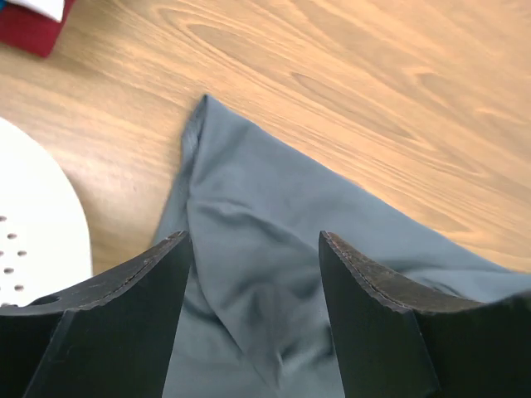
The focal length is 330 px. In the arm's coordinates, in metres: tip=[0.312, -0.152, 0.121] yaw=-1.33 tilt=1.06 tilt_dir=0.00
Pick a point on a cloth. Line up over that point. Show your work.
Cloth: pixel (253, 201)
Spot straight below the gripper: (205, 241)
Gap right in the image ≈ 0.038 m
Gap up in the image ≈ 0.032 m
Image right, in the arm's axes = (cos(yaw), sin(yaw)) = (cos(-1.33), sin(-1.33)) = (0.238, -0.971)
Image up, in the arm's axes = (-sin(yaw), cos(yaw)) = (0.971, 0.238)
Move = gap right · image right + gap up · image up = 0.038 · (0.238, -0.971) + 0.032 · (0.971, 0.238) = (0.040, -0.029) m
Target = tip + move = (0.312, -0.152) + (0.040, -0.029) = (0.352, -0.181) m
Distance to move = √(0.040² + (-0.029)²) = 0.049 m
Already lined up (within 0.02 m)? 0.049 ≥ 0.02, so no
